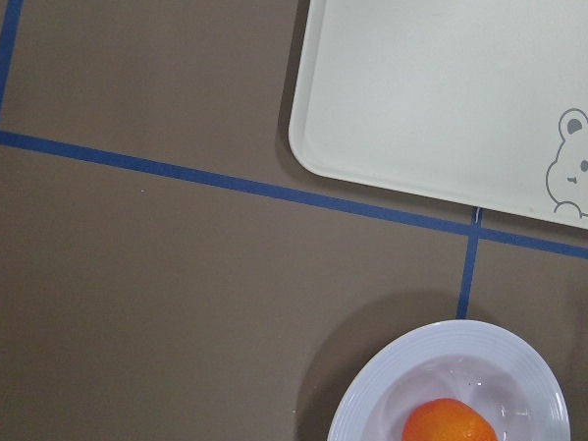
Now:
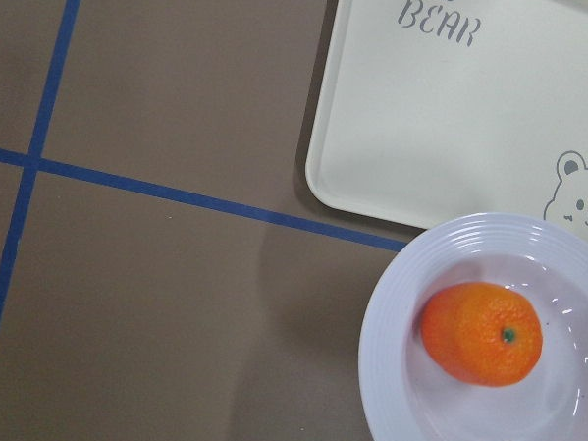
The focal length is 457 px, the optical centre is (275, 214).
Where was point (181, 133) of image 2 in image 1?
[150, 98]
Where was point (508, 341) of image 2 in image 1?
moved
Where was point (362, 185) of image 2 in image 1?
[350, 150]
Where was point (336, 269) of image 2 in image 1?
[324, 242]
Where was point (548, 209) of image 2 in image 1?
[550, 172]
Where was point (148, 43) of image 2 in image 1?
[110, 0]
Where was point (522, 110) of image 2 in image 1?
[521, 65]
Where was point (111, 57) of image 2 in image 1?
[69, 17]
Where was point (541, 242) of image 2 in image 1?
moved
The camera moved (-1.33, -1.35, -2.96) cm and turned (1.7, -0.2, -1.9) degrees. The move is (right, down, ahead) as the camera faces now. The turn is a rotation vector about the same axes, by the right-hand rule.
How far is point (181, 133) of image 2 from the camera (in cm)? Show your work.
In image 1: (150, 98)
Lens distortion: small
Without the rotation = (150, 98) rotated by (-1.7, 0.2, 1.9) degrees = (156, 108)
Disparity in x = 156 - 181 = -25 px
Pixels from centre = 156 - 275 = -119 px
Depth = (focal length * move right - pixels from centre * move ahead) / disparity = (457 * (-1.33) - (-119) * (-2.96)) / (-25) = (-607.81 - 352.24) / (-25) = -960.05 / (-25) = 38.4 cm
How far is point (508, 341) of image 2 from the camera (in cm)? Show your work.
In image 1: it moved, so can't triangulate
Depth by eye: about 31.0 cm
